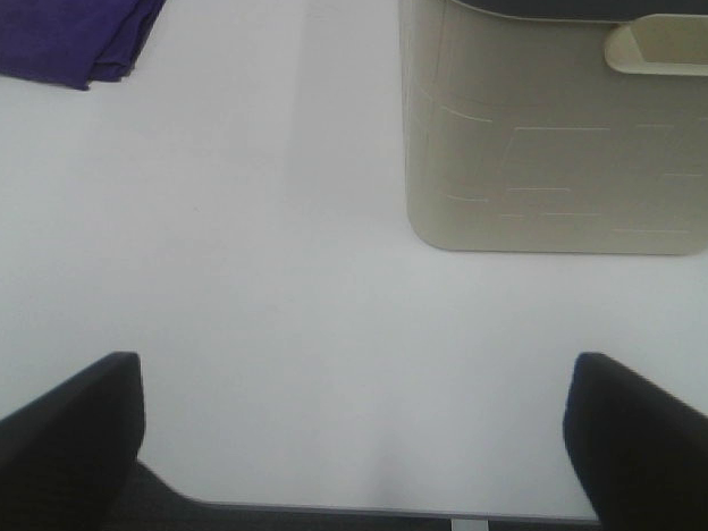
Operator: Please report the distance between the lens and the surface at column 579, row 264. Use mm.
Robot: Estimated at 377 mm.
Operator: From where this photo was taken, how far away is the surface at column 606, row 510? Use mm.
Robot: Around 108 mm.
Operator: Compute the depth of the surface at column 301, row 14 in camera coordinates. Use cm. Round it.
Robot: That's 52 cm.
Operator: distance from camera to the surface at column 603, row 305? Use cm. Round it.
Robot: Around 36 cm.
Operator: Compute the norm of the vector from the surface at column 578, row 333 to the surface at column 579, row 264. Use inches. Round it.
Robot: ~2 in
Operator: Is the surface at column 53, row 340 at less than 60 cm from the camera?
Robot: yes
